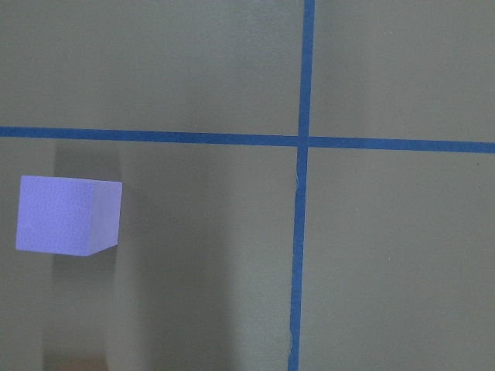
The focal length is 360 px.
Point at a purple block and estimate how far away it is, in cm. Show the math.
Position in the image: (69, 216)
Opposite edges: (65, 253), (71, 179)
Span in pixels = √((71 − 65)² + (253 − 179)²) = 74 px
Real span ≈ 6.0 cm
Depth = focal length × real span / span in pixels = 360 × 6.0 / 74 = 29.2 cm
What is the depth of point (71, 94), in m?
0.346
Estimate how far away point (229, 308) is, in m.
0.345
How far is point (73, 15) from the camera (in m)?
0.345
